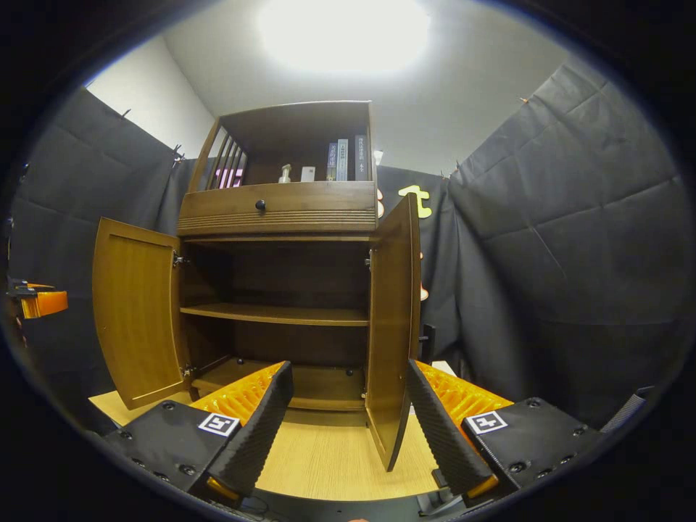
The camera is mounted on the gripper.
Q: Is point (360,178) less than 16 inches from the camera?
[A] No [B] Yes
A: A
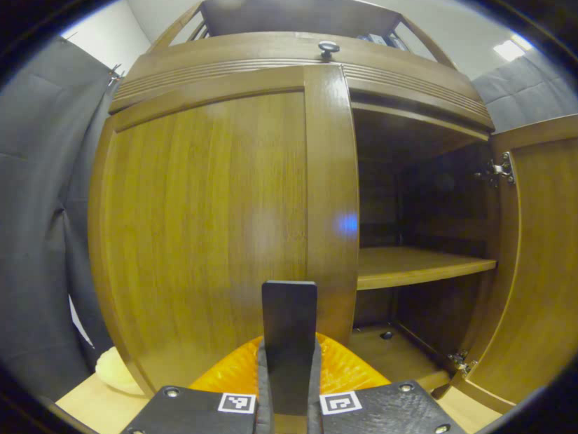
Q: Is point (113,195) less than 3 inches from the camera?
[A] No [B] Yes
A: A
